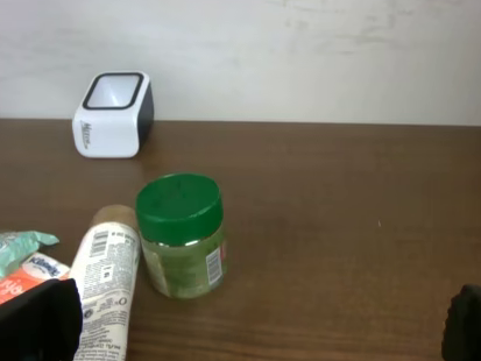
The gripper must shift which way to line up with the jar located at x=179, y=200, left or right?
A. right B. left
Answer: B
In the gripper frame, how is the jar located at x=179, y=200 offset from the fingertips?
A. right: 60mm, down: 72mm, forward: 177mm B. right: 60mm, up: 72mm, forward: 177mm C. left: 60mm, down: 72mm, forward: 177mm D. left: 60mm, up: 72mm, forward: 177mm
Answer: C
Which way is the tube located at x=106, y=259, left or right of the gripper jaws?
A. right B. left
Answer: B
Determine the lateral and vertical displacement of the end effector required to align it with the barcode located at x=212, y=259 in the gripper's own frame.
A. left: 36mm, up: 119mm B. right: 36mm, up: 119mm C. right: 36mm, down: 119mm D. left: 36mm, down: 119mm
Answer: D
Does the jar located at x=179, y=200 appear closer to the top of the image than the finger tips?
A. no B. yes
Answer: B
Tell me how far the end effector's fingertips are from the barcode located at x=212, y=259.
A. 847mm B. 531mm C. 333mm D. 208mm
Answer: D
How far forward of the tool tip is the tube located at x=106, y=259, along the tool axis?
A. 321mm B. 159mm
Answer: B
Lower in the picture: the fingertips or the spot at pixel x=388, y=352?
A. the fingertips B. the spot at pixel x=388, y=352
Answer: B
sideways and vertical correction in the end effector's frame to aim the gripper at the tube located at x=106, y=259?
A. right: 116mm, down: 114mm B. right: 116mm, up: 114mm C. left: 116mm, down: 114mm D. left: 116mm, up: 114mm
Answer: C
